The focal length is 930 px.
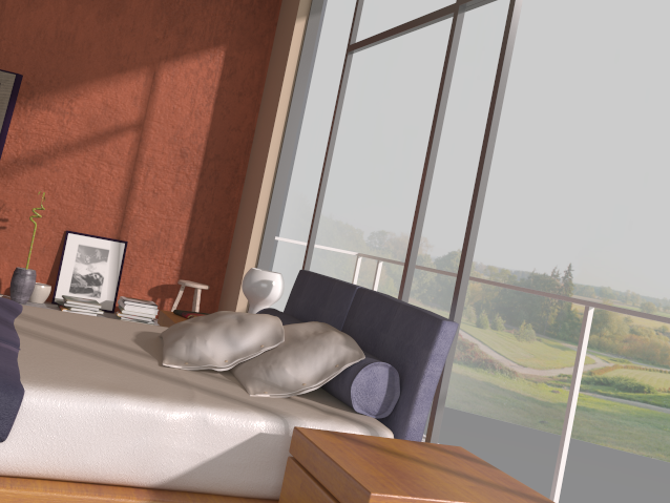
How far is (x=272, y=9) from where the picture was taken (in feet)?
24.6

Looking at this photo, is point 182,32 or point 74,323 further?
point 182,32

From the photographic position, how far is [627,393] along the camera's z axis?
22081mm

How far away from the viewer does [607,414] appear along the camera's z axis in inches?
874

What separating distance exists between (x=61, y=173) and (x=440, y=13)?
11.6 feet

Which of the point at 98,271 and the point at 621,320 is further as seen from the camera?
the point at 621,320

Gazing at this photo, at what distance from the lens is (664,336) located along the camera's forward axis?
21.9 m

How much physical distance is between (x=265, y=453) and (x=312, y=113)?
2285 centimetres

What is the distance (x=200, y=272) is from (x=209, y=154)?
939 millimetres

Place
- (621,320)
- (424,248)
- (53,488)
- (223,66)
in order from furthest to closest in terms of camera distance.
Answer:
(424,248)
(621,320)
(223,66)
(53,488)

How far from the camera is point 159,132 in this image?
287 inches

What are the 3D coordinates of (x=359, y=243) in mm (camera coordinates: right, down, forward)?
(657, -228, 24584)

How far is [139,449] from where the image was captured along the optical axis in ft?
8.95

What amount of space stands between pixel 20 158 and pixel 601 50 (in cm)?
1863

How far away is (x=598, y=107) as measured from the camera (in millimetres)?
22673

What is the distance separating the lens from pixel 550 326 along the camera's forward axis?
2278 centimetres

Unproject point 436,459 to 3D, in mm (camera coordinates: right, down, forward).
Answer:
(292, 594, 2699)

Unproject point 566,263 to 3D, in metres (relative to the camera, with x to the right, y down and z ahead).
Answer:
(5.69, 0.28, 22.73)

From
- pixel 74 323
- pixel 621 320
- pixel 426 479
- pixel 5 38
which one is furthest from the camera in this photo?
pixel 621 320

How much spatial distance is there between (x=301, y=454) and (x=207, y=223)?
195 inches

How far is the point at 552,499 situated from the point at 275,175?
349 centimetres

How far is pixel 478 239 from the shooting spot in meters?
23.5

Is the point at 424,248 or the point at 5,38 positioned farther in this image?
the point at 424,248
